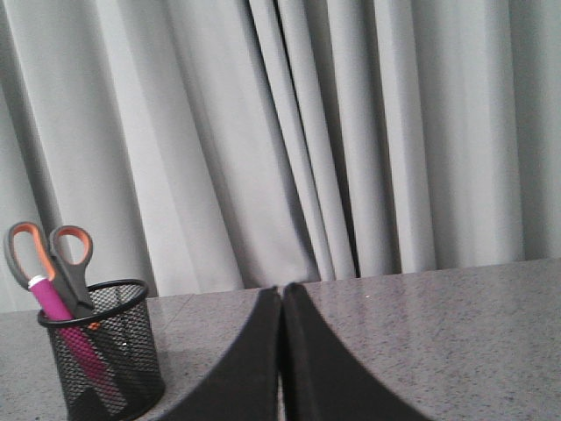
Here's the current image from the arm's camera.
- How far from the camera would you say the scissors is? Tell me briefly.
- The camera is 402 mm from the scissors.
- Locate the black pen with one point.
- I don't see any black pen in this image.
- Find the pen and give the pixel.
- (52,303)
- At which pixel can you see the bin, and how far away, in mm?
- (103,360), 342 mm
